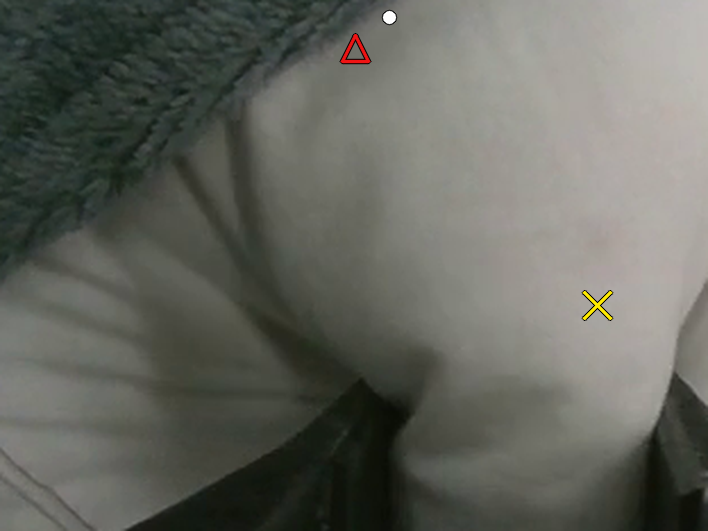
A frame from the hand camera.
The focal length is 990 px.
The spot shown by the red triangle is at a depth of 5.1in.
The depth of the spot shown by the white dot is 5.0in.
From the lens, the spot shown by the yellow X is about 5.0in away.
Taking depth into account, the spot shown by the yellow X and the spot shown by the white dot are 1.8in apart.
